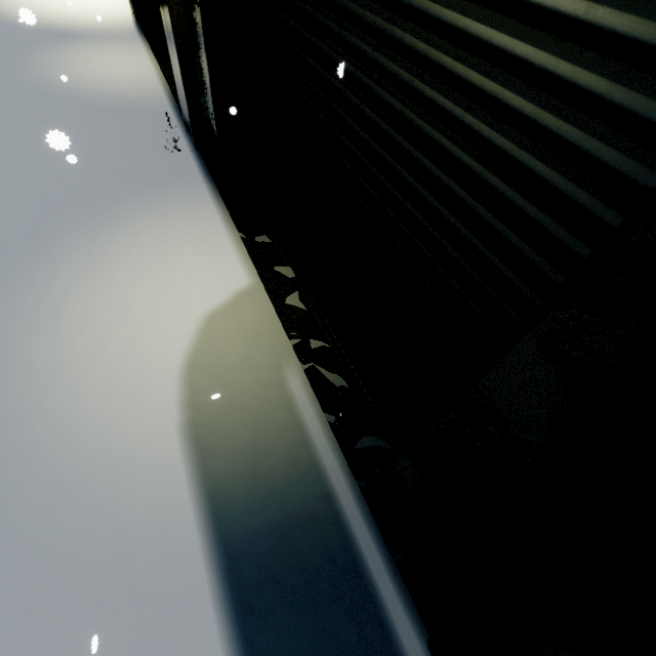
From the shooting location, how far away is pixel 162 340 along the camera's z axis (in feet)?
11.1

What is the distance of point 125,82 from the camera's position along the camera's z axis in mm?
7082

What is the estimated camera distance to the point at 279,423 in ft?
9.89

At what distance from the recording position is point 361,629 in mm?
2238

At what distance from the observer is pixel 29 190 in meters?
4.57

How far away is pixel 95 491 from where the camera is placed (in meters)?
2.54

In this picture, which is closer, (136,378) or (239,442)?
(239,442)

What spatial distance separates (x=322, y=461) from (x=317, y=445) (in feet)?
0.48

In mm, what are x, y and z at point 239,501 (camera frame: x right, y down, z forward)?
(-705, 1381, 2607)

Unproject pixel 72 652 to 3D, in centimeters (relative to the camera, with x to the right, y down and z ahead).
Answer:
(-157, 200, 202)

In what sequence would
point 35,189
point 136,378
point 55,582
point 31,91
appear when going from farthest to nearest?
point 31,91, point 35,189, point 136,378, point 55,582

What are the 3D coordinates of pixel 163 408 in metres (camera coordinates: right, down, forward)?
(-1.49, 0.73, 2.98)

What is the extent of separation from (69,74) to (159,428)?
8516 millimetres

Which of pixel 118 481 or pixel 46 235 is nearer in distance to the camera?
pixel 118 481

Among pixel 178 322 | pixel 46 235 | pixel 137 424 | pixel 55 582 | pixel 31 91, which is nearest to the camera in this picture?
pixel 55 582

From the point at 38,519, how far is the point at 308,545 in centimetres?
197

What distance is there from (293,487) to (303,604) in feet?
2.47

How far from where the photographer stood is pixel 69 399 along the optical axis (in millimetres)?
2930

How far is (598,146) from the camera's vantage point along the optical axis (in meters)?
1.07

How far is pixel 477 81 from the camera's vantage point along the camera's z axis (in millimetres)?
1378

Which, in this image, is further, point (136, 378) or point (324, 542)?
point (136, 378)

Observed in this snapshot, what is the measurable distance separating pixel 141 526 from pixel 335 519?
1.45 m

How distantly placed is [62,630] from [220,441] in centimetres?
143
